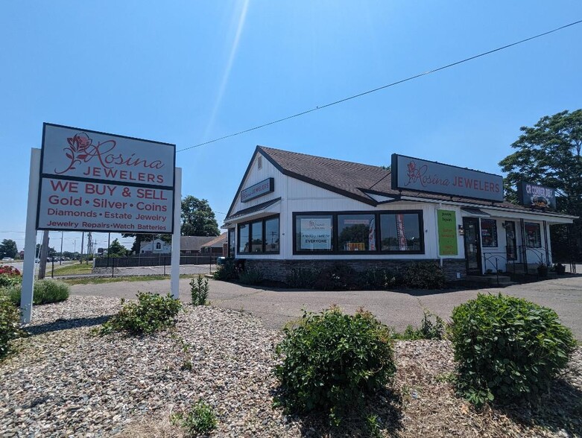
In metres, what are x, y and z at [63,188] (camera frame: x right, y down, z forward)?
(-4.49, -0.60, 6.45)

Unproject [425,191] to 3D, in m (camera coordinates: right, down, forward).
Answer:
(5.49, -1.11, 13.37)

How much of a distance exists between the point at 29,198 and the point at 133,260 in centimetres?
3451

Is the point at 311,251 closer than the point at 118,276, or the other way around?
the point at 311,251

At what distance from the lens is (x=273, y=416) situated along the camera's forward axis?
3.07m

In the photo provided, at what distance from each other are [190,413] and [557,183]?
44020 millimetres

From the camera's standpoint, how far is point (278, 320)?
6129 millimetres

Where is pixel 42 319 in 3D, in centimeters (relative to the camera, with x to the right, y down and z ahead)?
(-480, 193, 630)

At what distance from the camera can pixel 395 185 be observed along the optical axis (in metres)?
12.6

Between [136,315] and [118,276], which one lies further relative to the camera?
[118,276]

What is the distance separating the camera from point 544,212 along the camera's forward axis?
1761cm

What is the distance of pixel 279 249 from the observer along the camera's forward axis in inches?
554

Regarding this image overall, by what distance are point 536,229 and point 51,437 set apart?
2195cm

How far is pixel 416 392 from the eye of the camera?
11.3ft

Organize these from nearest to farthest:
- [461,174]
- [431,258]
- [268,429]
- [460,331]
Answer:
[268,429], [460,331], [431,258], [461,174]

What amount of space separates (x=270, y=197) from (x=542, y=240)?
15.5m

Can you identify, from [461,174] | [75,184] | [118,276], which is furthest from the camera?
[118,276]

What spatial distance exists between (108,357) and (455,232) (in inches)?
493

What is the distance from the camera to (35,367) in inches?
153

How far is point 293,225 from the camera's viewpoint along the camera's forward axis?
45.3 feet

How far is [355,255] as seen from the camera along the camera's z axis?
12.9m

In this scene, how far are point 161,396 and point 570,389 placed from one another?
14.0ft

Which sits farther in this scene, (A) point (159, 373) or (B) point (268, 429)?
(A) point (159, 373)
